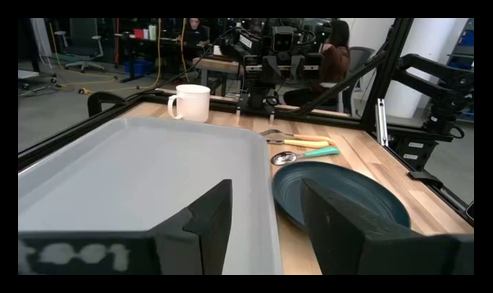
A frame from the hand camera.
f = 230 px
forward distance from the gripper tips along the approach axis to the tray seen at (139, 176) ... 9.8 inches
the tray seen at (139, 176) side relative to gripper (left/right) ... left
